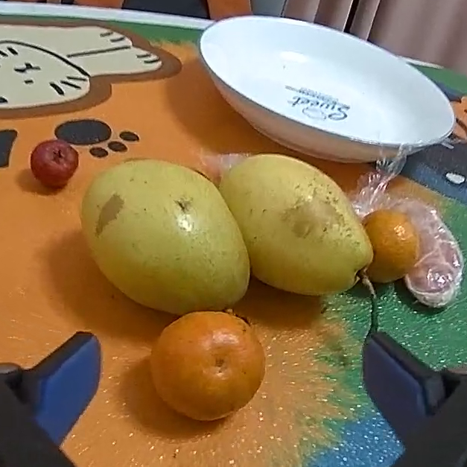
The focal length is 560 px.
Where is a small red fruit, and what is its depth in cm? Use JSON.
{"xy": [51, 161], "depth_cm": 28.6}
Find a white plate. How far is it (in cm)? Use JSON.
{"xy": [328, 94], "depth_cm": 45.5}
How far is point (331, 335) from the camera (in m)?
0.261
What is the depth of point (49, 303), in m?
0.238
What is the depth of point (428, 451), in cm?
7.0
